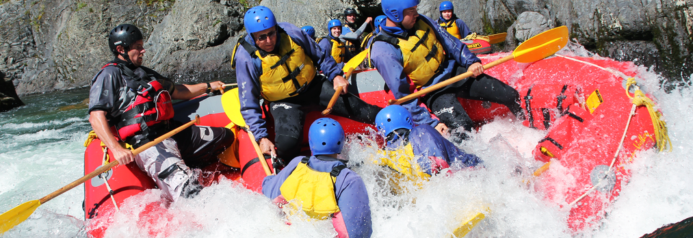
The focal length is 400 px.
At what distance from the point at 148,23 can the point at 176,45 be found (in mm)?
2259

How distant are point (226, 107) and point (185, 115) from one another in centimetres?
41

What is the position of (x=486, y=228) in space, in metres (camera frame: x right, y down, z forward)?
(0.75, 0.59, 2.16)

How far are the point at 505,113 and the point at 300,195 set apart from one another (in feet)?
6.82

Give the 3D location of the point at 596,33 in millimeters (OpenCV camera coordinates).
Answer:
(4233, -1455, 6819)

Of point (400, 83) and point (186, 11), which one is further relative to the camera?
point (186, 11)

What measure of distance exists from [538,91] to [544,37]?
1.70 feet

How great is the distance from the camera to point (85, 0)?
13642mm

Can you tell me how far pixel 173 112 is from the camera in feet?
10.0

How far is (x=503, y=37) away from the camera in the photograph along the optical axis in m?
7.95

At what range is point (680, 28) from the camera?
5.73m

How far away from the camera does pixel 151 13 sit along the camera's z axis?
1356 centimetres

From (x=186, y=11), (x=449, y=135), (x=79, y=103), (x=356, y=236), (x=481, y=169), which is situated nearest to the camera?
(x=356, y=236)

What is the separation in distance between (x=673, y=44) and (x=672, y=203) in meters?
4.95

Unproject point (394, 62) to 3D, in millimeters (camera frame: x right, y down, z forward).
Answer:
(364, -429, 3054)

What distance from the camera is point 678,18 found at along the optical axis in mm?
5723

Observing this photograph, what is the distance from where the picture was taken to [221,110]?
11.8 ft

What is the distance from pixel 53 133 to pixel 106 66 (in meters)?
4.46

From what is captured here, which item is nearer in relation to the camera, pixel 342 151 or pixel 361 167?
pixel 361 167

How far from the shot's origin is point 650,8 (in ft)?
19.5

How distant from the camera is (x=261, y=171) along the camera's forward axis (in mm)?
2995

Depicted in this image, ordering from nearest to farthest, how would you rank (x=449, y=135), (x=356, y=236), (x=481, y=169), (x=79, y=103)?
(x=356, y=236), (x=481, y=169), (x=449, y=135), (x=79, y=103)

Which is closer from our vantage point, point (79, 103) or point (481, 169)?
point (481, 169)
